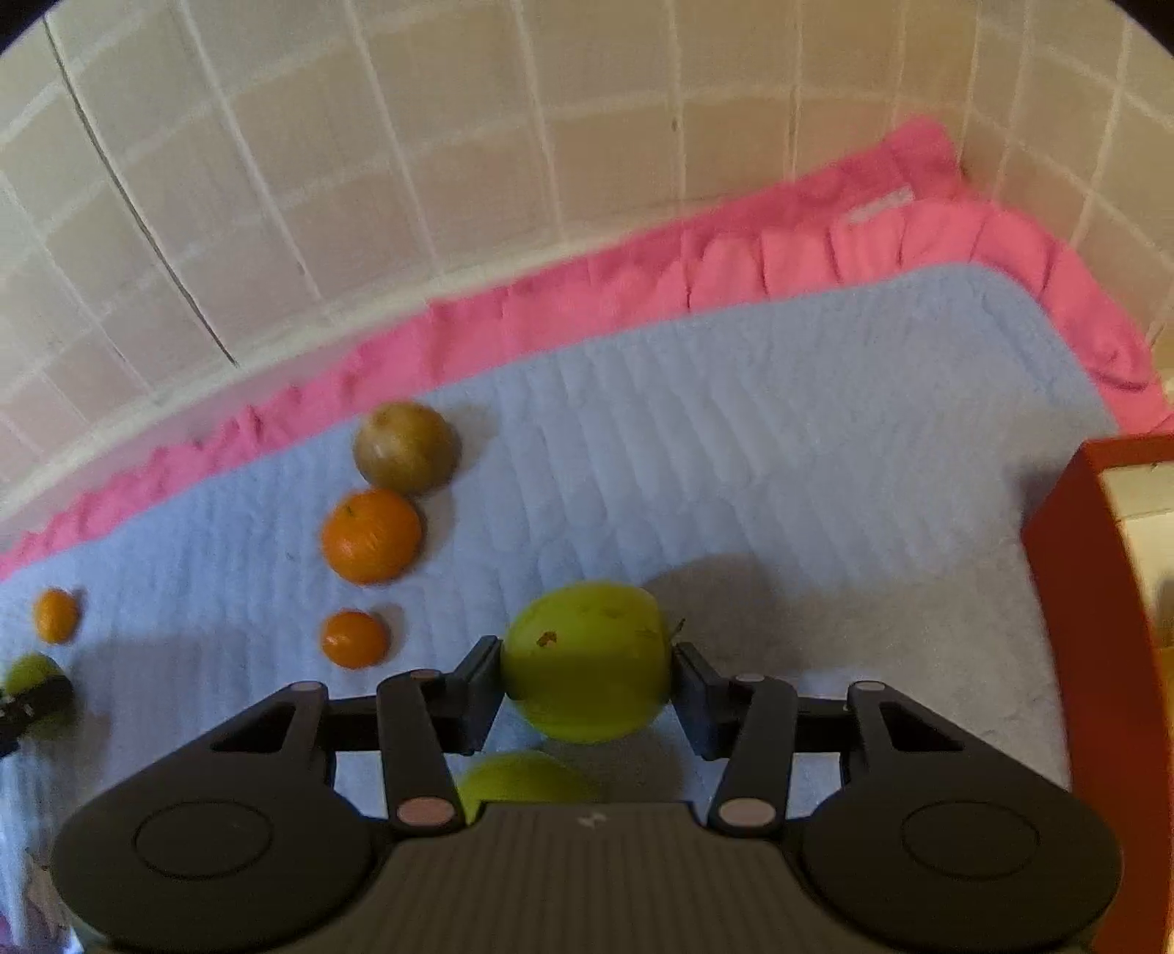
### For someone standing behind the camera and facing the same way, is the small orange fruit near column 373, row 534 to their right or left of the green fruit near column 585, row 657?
Left

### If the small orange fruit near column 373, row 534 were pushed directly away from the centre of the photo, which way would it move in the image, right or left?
Left

